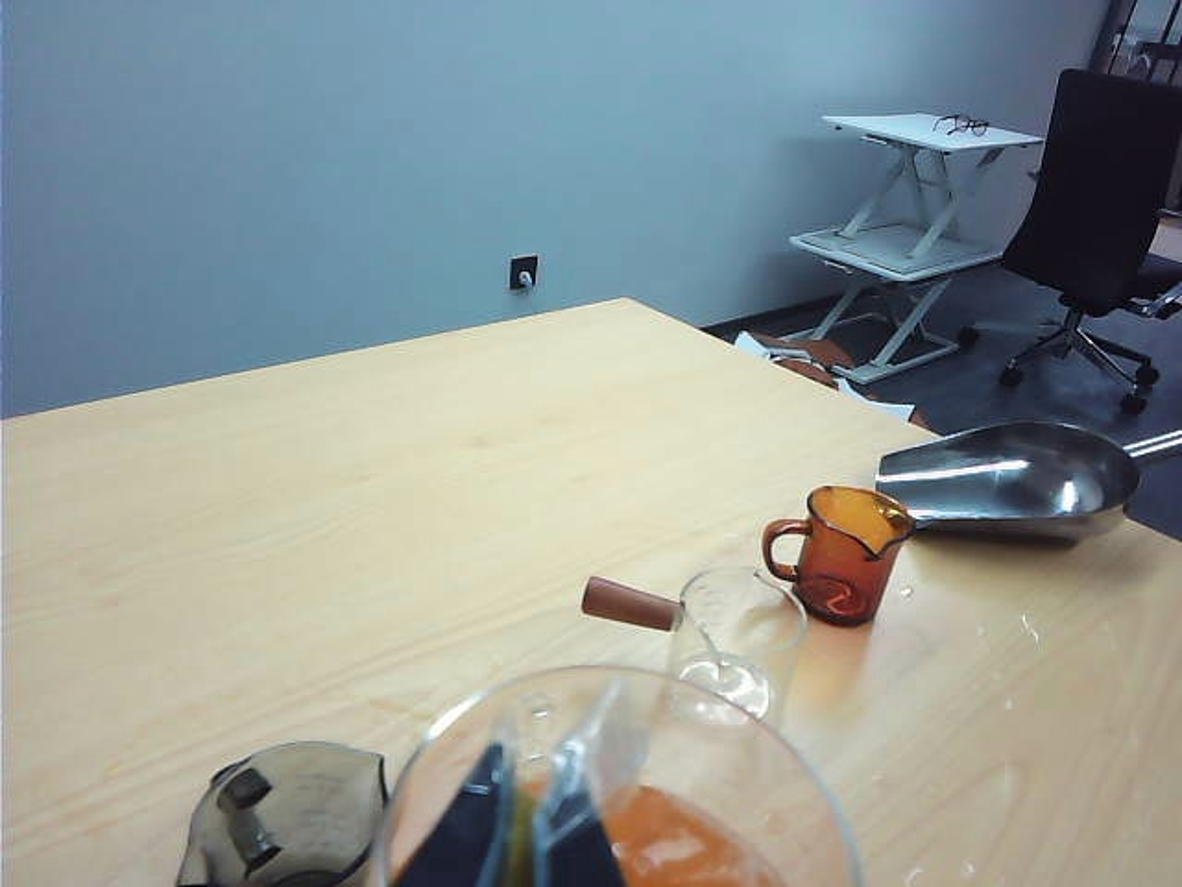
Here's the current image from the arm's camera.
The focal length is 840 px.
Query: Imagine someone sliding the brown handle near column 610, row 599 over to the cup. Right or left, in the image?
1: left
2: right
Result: 2
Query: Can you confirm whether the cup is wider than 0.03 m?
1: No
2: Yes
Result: 2
